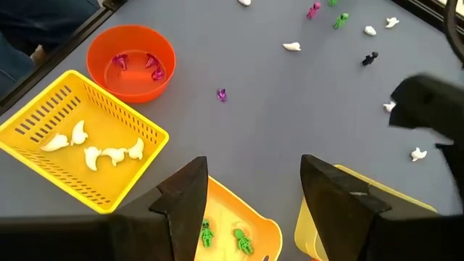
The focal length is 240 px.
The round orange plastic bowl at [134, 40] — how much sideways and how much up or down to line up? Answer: Left: 16.0cm and up: 5.6cm.
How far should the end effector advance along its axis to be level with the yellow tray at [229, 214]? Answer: 17.1cm.
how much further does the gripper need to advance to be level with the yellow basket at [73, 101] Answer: 21.4cm.
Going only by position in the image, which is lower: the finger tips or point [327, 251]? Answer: Point [327, 251].
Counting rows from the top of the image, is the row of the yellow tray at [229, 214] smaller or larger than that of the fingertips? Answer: Larger.
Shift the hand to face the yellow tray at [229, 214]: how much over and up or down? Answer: Left: 1.3cm and down: 17.2cm.
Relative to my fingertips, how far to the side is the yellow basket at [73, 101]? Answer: Left: 22.4cm.
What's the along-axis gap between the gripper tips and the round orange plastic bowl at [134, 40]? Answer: 29.1cm.
